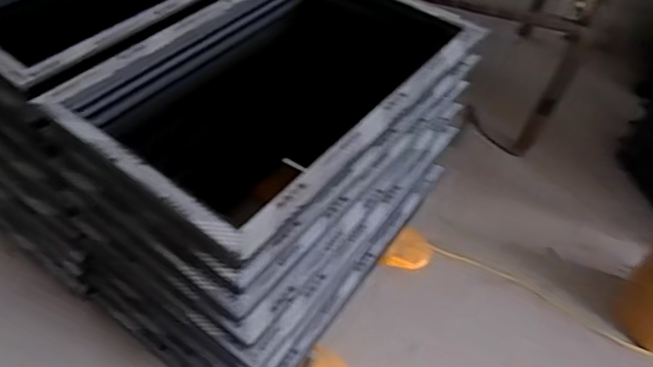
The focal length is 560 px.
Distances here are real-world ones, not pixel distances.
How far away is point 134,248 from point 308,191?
0.431 m

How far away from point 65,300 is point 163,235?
2.007 feet

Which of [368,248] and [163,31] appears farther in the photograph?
[368,248]

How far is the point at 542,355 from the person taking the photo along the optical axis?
1.748 m

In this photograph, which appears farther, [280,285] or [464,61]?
[464,61]

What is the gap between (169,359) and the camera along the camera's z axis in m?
1.351

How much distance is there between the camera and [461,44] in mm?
1314

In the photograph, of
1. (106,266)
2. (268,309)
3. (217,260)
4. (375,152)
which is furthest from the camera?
(106,266)

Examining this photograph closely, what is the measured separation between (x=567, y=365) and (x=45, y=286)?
4.790 feet

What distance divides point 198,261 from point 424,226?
1.200 m

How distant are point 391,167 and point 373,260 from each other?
0.918ft

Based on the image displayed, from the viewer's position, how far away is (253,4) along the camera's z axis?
1.386m

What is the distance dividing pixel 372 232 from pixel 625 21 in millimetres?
1660

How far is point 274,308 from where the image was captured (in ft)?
3.444

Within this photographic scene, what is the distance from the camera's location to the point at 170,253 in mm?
1005

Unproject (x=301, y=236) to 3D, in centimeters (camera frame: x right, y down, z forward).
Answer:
(-5.1, 9.8, 103.8)

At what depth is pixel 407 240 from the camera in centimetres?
177.1

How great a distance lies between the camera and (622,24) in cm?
243.6

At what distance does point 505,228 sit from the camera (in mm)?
2028

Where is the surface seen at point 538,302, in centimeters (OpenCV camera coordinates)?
(59.4, 34.4, 179.9)

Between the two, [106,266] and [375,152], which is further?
[106,266]

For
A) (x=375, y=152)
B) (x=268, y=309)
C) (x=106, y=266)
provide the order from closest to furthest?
(x=268, y=309) < (x=375, y=152) < (x=106, y=266)

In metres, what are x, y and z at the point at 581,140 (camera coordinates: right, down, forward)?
(0.994, -0.176, 2.484)
